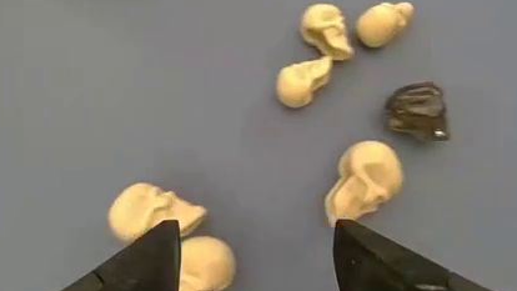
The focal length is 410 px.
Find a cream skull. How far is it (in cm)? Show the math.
Pixel: (366, 186)
Endpoints: (325, 197), (399, 160)
Apparent size = sqrt((399 - 325)**2 + (197 - 160)**2) = 83 px
Real size ~ 2.9 cm
Distance = focal length * real size / apparent size = 410 * 2.9 / 83 = 14.3 cm
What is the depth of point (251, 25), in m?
0.172
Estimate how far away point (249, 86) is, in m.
0.167
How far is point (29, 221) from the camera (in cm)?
16.6
